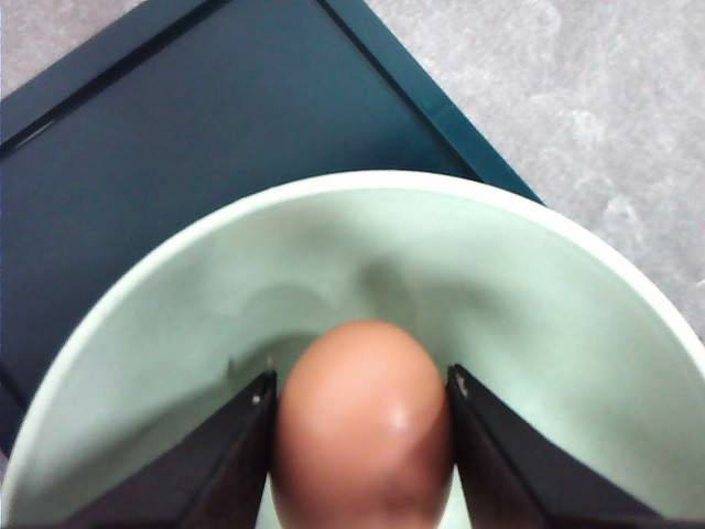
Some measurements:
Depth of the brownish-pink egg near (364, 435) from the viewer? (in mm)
approximately 97 millimeters
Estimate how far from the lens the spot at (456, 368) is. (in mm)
approximately 124 millimeters
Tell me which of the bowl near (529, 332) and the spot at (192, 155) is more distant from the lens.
the spot at (192, 155)
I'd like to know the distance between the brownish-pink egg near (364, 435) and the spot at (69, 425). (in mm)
approximately 54 millimeters
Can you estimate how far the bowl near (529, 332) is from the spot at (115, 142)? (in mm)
approximately 132 millimeters
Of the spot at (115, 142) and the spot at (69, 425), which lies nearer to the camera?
the spot at (69, 425)
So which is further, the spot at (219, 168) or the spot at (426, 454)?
the spot at (219, 168)
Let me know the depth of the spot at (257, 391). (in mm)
approximately 111 millimeters
